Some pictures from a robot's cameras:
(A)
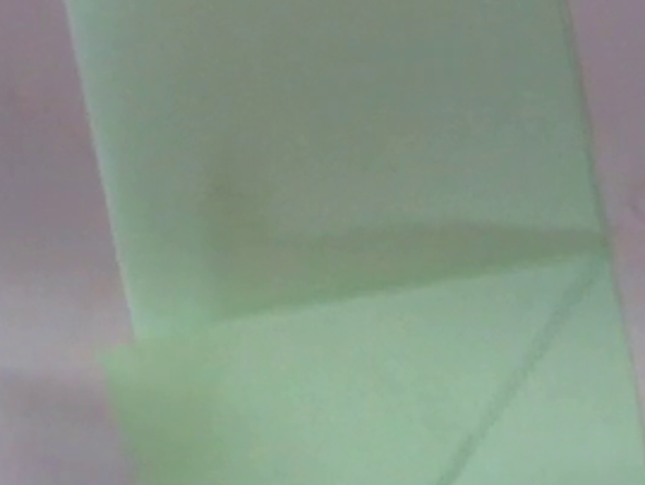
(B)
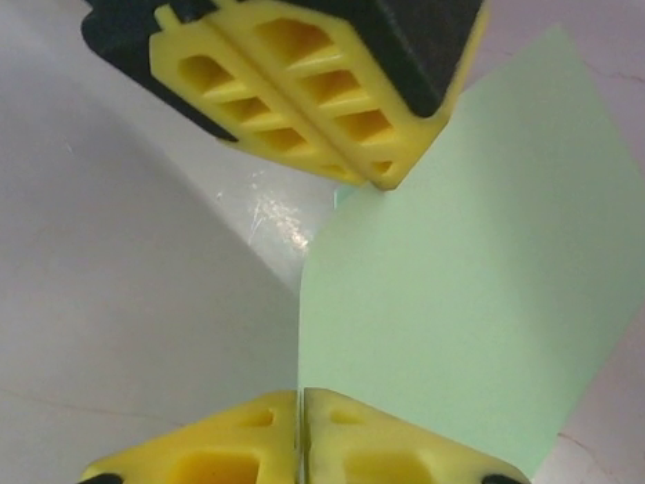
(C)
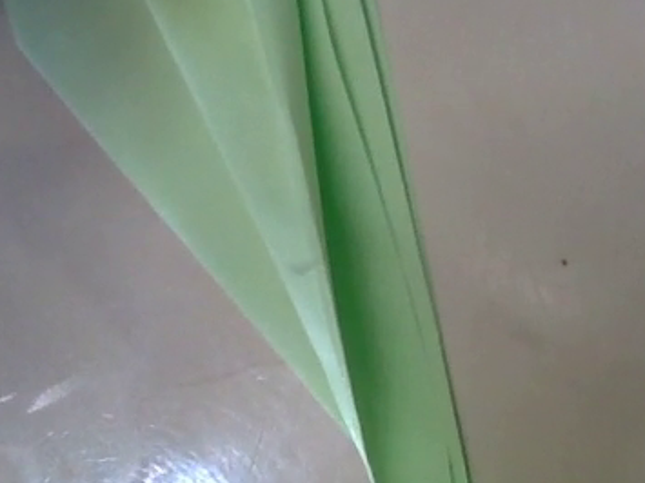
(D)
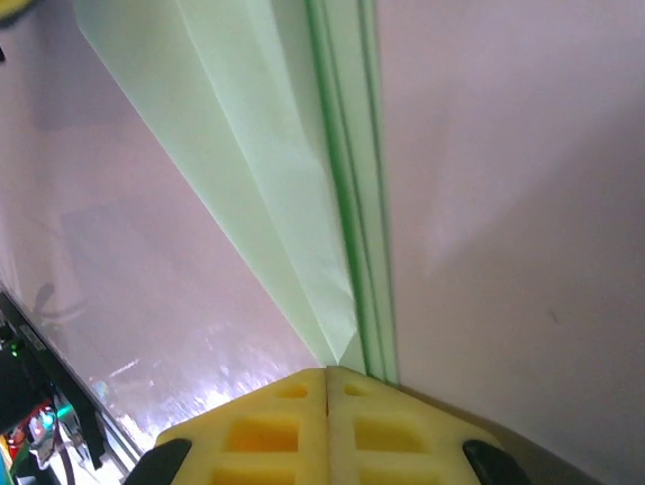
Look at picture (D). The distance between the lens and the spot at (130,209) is 14.3 centimetres.
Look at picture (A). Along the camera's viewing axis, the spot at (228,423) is 18.5 centimetres out.
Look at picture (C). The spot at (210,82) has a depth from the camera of 11.1 centimetres.
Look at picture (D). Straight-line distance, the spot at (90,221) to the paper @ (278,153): 12.6 centimetres.
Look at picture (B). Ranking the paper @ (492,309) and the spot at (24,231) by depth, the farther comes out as the paper @ (492,309).
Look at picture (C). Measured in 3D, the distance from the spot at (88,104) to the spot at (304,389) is 7.3 centimetres.
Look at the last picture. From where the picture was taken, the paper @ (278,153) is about 8.1 centimetres away.
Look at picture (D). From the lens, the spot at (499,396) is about 6.9 centimetres away.
